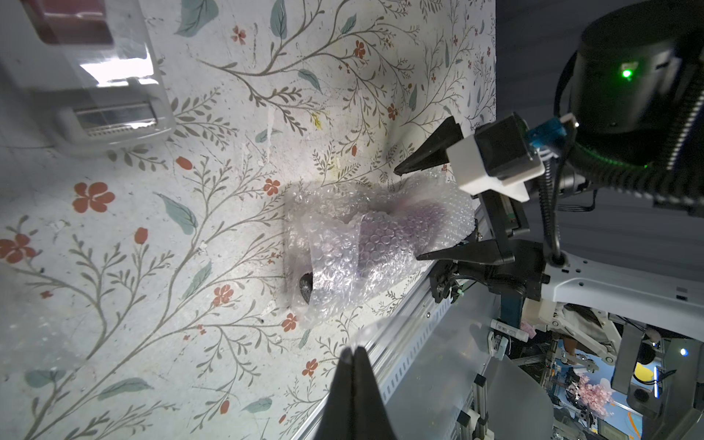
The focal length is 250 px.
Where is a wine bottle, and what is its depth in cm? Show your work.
Pixel: (303, 284)
Opposite edges: (305, 274), (305, 302)
Apparent size = 302 − 274 = 28 px
Real size ≈ 2.3 cm
Distance from the camera = focal length × real size / apparent size = 250 × 2.3 / 28 = 20.5 cm
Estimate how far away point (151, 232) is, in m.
0.154
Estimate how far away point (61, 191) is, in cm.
12.6
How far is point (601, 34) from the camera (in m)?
0.160
